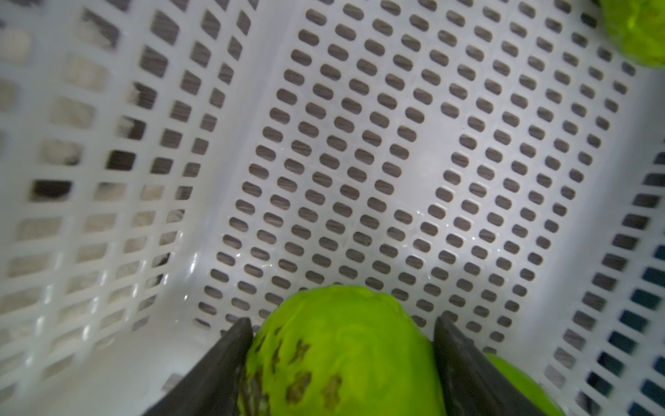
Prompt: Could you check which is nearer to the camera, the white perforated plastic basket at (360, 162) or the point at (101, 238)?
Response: The point at (101, 238)

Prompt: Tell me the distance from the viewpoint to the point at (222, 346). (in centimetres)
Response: 7.6 centimetres

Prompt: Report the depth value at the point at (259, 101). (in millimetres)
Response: 115 millimetres

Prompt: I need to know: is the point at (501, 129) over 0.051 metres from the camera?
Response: Yes

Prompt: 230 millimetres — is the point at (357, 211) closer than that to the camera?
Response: Yes

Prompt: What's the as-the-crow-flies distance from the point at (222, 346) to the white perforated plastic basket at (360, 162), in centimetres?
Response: 9.2 centimetres

